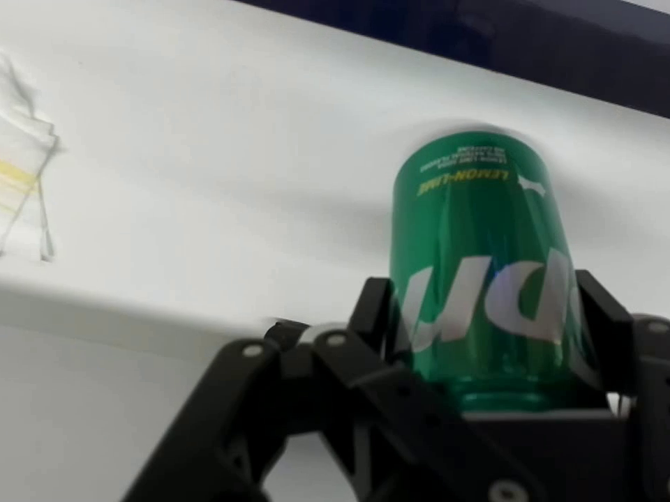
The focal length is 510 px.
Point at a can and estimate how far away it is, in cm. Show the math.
Position in the image: (474, 217)
Edge pixels: (393, 298), (570, 258)
Apparent span = √((570 - 393)² + (298 - 258)²) = 181 px
Actual span ≈ 5.2 cm
Depth = focal length × actual span / apparent span = 510 × 5.2 / 181 = 14.7 cm
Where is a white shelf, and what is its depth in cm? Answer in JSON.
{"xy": [243, 189], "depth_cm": 22.8}
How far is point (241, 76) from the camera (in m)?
0.177
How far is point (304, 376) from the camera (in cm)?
11.3
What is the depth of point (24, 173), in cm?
23.6
